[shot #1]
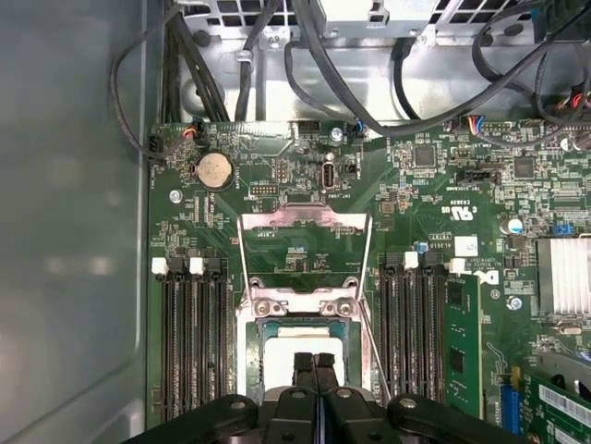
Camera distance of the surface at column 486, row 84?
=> 9.0 in
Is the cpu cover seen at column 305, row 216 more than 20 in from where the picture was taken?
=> No
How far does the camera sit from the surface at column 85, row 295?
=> 6.1 in
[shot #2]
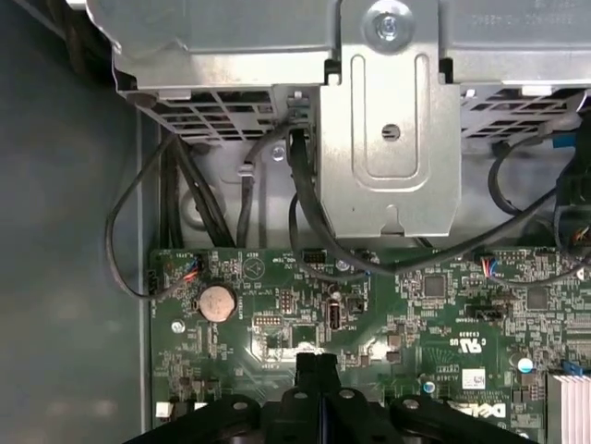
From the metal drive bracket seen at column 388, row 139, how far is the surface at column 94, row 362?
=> 6.0 in
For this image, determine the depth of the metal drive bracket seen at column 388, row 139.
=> 5.0 in
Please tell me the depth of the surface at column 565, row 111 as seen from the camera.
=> 6.3 in
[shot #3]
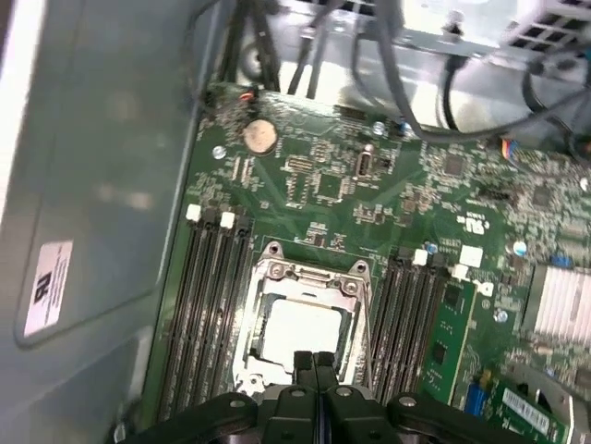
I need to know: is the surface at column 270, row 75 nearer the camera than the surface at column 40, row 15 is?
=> No
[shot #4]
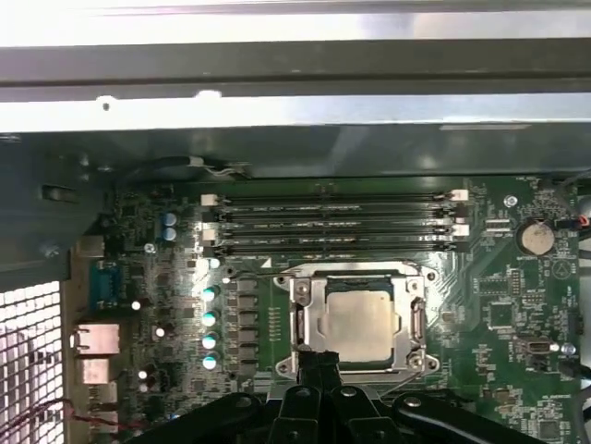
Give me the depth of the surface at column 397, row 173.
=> 8.8 in
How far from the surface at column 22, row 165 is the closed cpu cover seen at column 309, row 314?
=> 6.3 in
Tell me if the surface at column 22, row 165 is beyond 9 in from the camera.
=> No
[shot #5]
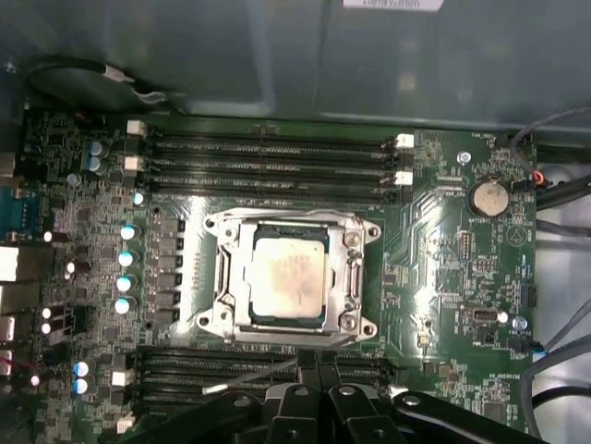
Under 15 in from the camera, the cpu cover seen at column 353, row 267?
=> Yes
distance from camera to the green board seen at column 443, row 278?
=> 8.3 in
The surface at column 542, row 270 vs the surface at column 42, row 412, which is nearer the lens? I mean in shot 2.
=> The surface at column 42, row 412
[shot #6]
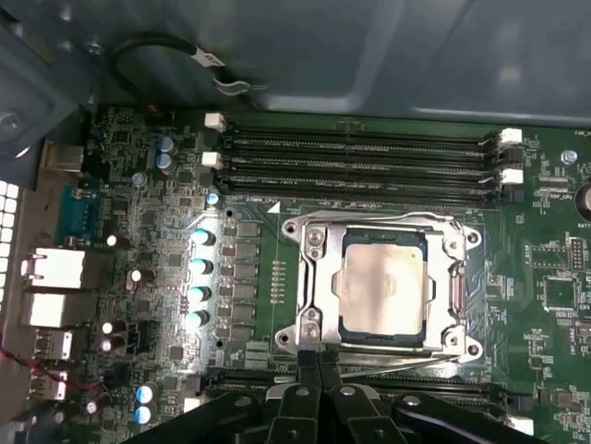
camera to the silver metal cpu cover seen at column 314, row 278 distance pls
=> 7.1 in
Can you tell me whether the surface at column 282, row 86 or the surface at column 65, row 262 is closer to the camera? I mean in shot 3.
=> The surface at column 65, row 262
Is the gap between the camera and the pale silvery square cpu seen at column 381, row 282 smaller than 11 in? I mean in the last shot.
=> Yes
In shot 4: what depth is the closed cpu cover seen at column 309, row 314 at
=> 8.8 in
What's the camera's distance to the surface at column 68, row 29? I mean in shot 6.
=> 5.3 in
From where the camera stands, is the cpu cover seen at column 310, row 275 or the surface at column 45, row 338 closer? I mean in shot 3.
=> The surface at column 45, row 338
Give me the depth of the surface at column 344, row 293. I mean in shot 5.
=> 8.0 in
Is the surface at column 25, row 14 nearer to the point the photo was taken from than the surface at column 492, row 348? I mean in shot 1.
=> Yes
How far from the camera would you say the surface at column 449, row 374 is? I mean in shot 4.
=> 9.1 in
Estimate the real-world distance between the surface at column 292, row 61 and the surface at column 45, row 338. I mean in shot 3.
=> 8.3 in
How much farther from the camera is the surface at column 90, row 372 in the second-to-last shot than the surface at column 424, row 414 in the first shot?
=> 4.1 in
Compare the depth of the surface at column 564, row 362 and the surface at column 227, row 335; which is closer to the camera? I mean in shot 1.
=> The surface at column 564, row 362
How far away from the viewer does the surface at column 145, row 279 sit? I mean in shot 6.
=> 7.1 in
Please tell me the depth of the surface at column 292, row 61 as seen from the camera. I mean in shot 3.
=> 9.7 in
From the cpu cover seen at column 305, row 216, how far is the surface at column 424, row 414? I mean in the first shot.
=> 5.1 in
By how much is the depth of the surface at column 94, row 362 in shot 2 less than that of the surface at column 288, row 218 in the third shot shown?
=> 2.8 in
